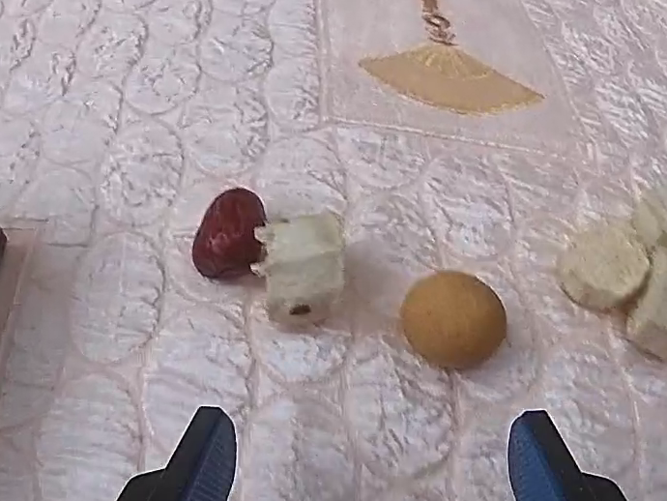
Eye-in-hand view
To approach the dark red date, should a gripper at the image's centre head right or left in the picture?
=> left
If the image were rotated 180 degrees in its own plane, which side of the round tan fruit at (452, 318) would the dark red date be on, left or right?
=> right
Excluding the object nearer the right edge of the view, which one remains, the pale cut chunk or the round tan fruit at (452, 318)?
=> the pale cut chunk
